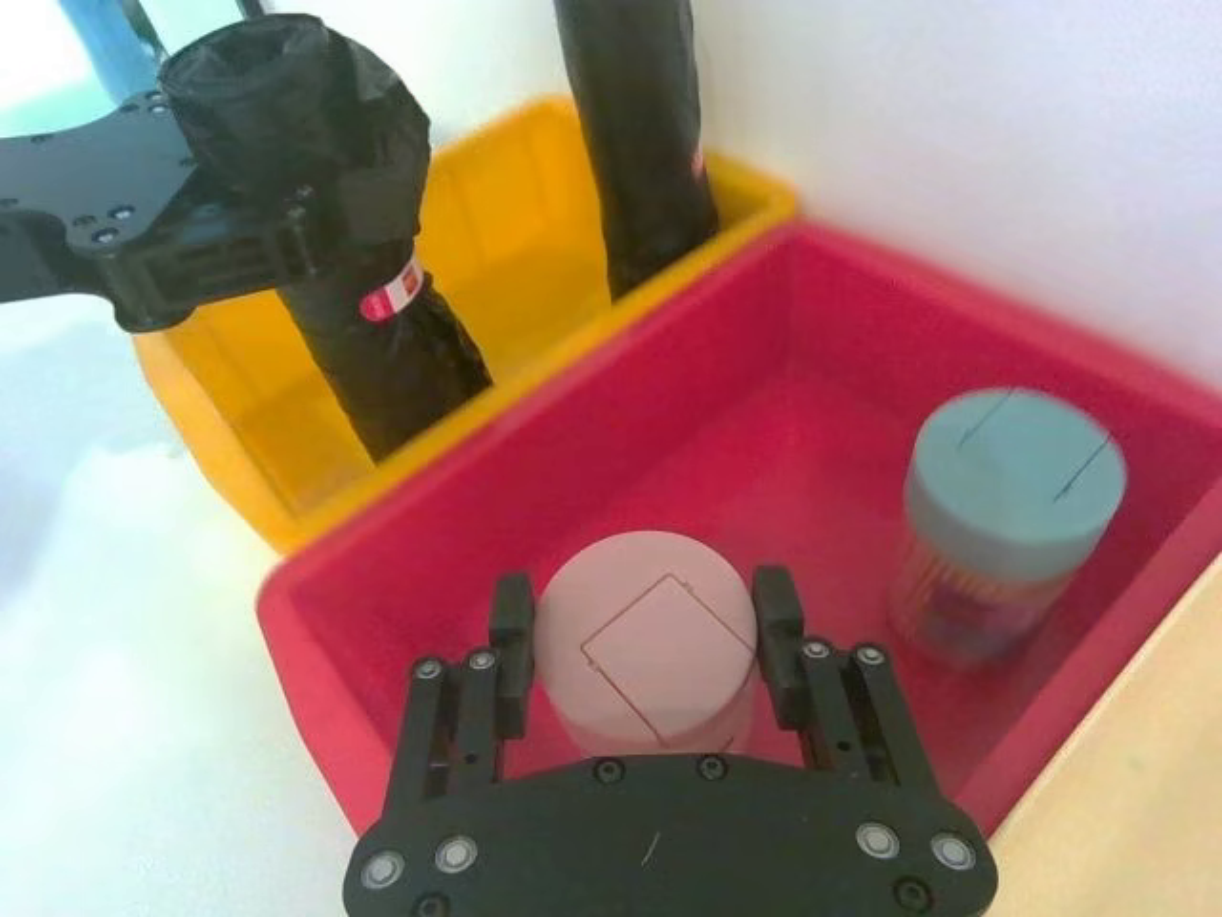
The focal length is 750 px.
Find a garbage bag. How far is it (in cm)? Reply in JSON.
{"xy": [631, 48], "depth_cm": 24.3}
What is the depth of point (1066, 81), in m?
0.218
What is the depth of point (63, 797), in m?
0.269
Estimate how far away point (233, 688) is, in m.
0.281
